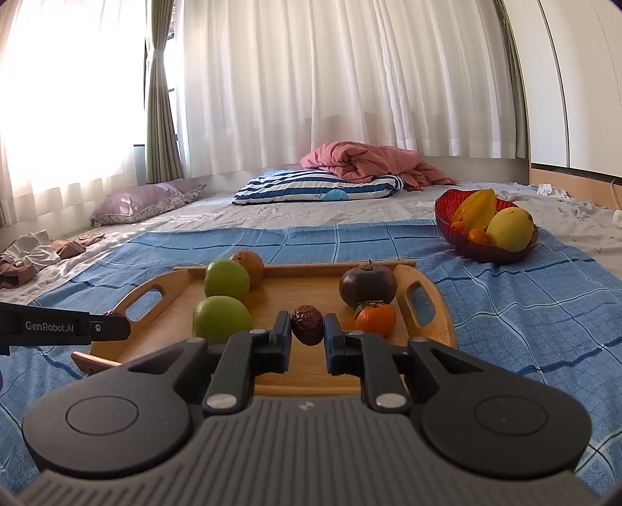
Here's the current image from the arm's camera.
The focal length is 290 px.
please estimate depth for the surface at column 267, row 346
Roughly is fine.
91 mm

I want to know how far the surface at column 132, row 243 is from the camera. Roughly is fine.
641 mm

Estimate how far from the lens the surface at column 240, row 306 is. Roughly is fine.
246 mm

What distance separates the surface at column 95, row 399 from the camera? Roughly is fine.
46 mm

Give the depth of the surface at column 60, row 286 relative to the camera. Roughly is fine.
426 mm

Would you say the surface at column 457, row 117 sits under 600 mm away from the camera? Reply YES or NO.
NO

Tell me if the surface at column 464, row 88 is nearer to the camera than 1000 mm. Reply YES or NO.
NO

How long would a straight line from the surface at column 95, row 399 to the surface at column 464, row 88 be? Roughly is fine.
1941 mm

